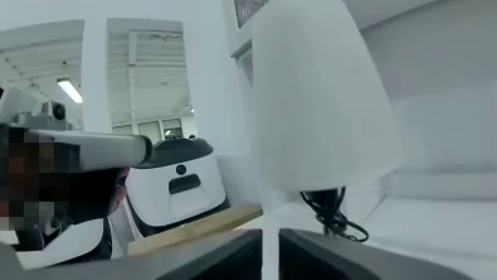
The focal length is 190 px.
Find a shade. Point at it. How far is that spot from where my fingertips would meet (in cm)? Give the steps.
Where the fingertips would meet: pixel (252, 223), depth ≈ 10.7 cm
Shade: pixel (325, 114), depth ≈ 13.6 cm
Ahead = object depth - fingertip depth = 13.6 - 10.7 = 2.9 cm
Right of the fingertips ≈ 5.2 cm
Down from the fingertips ≈ -6.8 cm
Total distance = √(ahead² + right² + down²) = √(2.9² + 5.2² + (-6.8)²) = 9.0 cm
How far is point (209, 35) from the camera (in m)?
1.289
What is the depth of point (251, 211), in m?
0.840
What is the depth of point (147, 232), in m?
0.809
